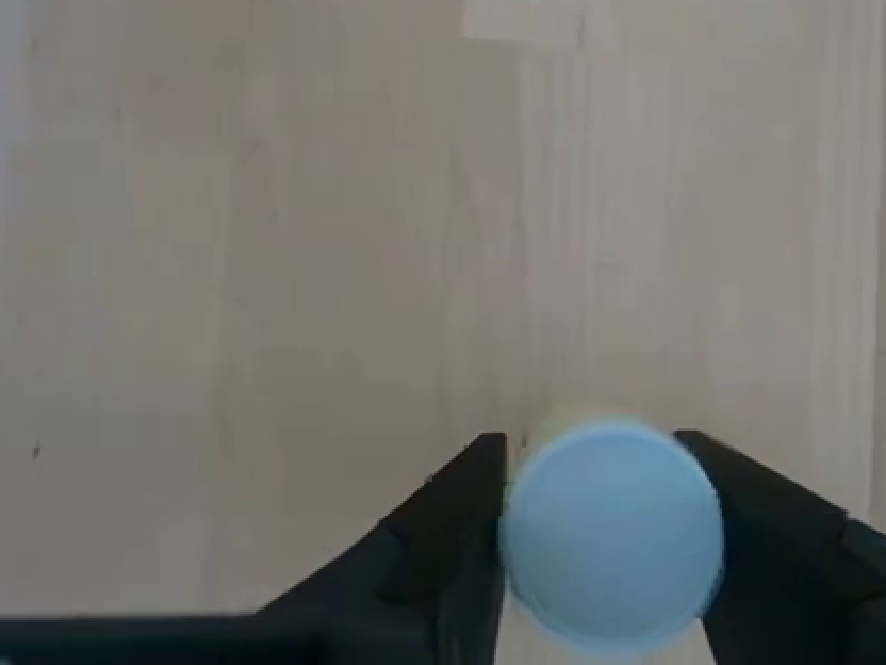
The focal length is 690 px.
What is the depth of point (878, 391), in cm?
14.9
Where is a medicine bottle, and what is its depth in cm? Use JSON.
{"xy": [612, 533], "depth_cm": 8.1}
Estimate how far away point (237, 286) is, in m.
0.148
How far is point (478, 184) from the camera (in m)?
0.150
